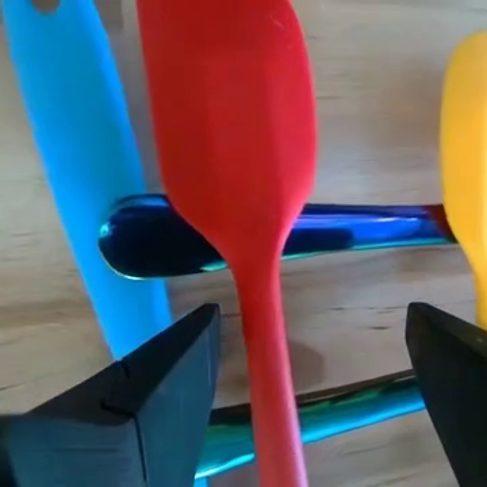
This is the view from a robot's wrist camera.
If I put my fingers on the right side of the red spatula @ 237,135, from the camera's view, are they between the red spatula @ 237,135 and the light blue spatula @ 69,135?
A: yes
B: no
B
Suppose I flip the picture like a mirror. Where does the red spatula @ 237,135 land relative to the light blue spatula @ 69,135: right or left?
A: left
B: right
A
